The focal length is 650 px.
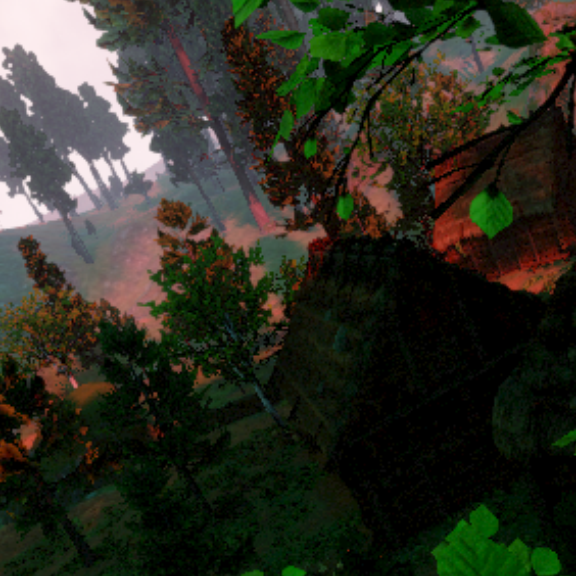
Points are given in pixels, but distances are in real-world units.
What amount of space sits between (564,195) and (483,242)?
547 centimetres

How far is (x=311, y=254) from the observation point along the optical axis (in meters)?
28.7

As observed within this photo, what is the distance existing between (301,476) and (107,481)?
17728mm

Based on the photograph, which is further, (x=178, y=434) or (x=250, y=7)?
(x=178, y=434)

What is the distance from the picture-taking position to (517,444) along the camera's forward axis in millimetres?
14282

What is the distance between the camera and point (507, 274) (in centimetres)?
4130

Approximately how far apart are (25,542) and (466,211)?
33.1 meters

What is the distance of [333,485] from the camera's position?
2463 cm

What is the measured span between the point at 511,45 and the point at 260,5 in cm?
109

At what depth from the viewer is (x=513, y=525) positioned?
16.9 metres

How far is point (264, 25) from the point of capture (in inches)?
3379

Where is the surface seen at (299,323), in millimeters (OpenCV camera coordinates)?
(590, 1738, 28273)

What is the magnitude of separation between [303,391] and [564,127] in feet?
91.6

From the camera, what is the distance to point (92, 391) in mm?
44261

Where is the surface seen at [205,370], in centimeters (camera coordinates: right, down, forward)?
(-400, 437, 3300)

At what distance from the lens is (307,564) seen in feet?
61.6

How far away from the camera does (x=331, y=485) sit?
81.1ft

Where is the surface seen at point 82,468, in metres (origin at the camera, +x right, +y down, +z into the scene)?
(-8.09, 7.35, 26.01)

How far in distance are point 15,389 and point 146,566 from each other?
1194 cm
